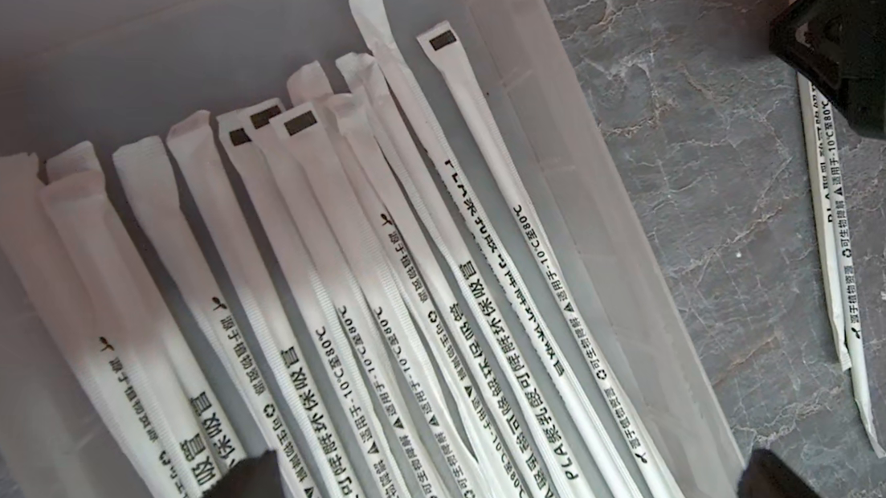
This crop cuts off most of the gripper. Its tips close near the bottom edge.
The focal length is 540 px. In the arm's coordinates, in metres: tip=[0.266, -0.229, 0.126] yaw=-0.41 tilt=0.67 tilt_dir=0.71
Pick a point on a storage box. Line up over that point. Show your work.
Storage box: pixel (150, 14)
Going straight down, the gripper lands at: (410, 359)
Offset right in the image ≈ -0.091 m
Offset up in the image ≈ 0.113 m
Image right, in the arm's axes = (cos(yaw), sin(yaw)) = (cos(-0.41), sin(-0.41)) = (0.917, -0.399)
Image up, in the arm's axes = (-sin(yaw), cos(yaw)) = (0.399, 0.917)
Move = offset right × image right + offset up × image up = -0.091 × (0.917, -0.399) + 0.113 × (0.399, 0.917) = (-0.038, 0.140) m
Goal = tip + move = (0.266, -0.229) + (-0.038, 0.140) = (0.228, -0.089) m
Distance to move = √((-0.038)² + 0.140²) = 0.145 m
Lined up already (within 0.02 m)? 0.145 ≥ 0.02, so no
